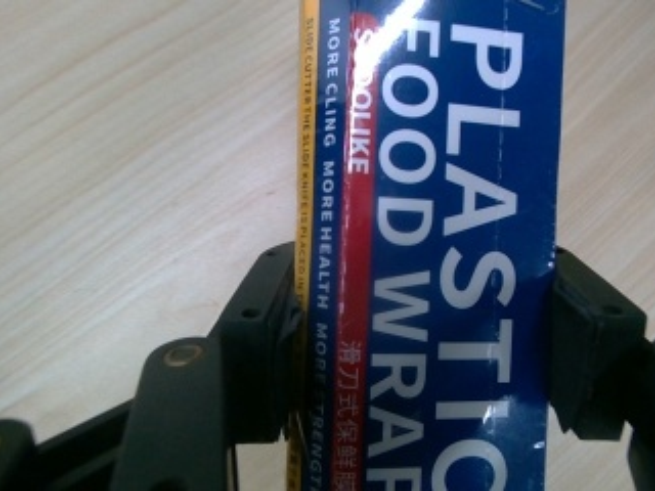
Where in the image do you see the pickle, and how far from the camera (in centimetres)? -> I'd need a view that shows the pickle, and this one doesn't.
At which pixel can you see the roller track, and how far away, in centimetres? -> The camera can't see the roller track from here.
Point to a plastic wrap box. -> (x=445, y=203)
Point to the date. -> This photo doesn't show any date.
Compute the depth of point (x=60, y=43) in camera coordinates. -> 22.3cm
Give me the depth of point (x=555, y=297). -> 8.1cm
